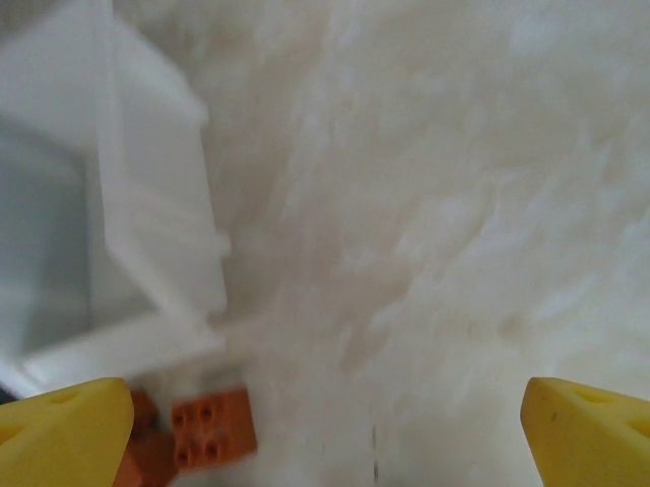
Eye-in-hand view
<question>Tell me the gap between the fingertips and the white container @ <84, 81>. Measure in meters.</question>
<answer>0.235 m.</answer>
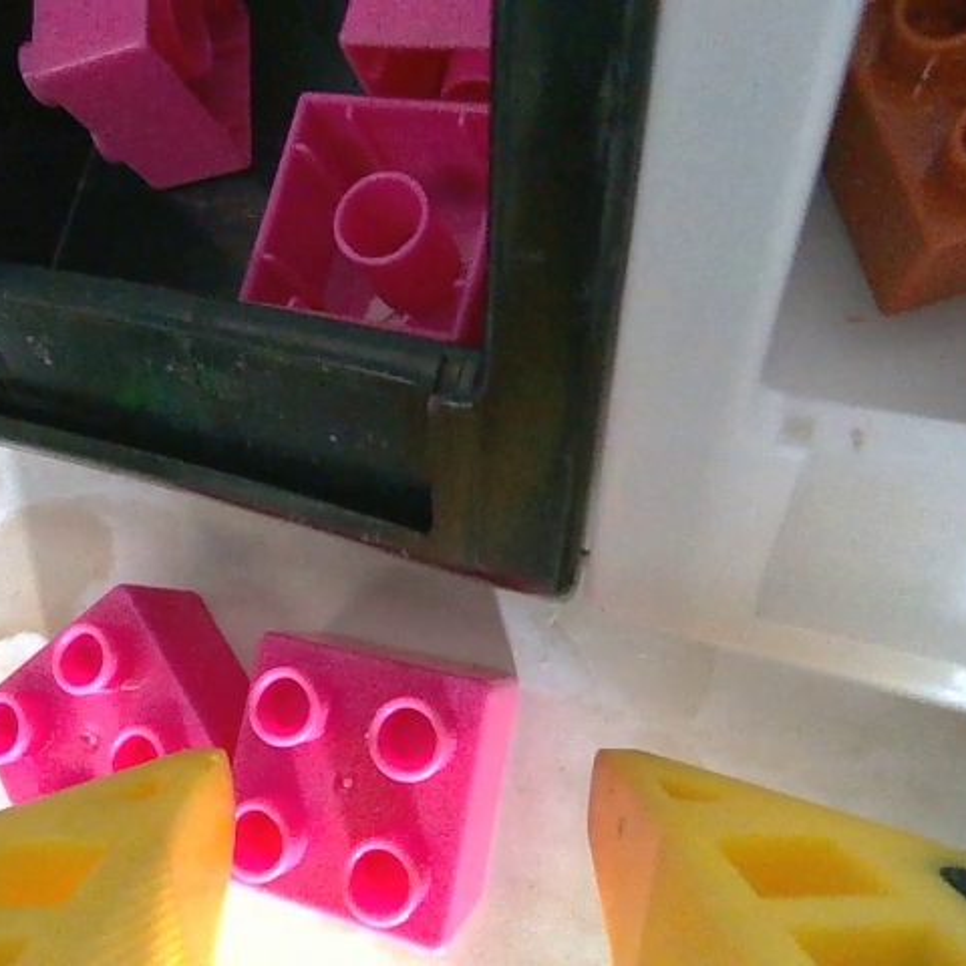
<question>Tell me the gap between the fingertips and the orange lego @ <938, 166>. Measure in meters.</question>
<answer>0.091 m.</answer>
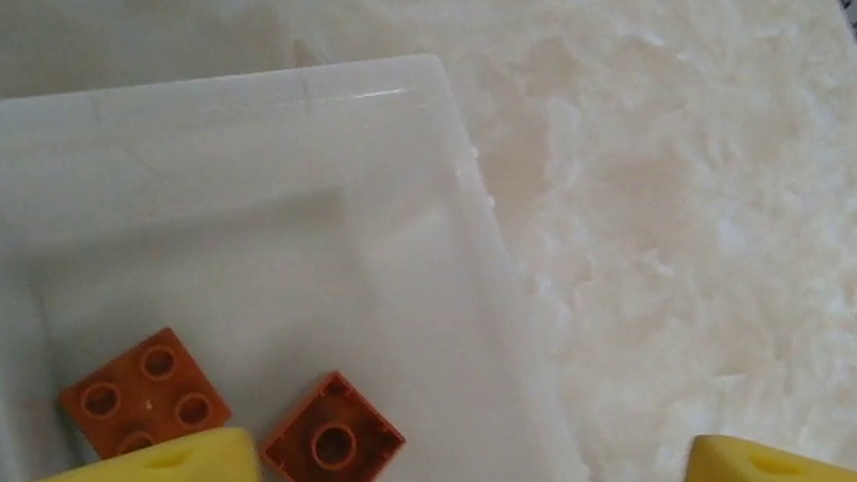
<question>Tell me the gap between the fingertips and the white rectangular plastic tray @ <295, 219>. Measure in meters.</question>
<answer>0.141 m.</answer>
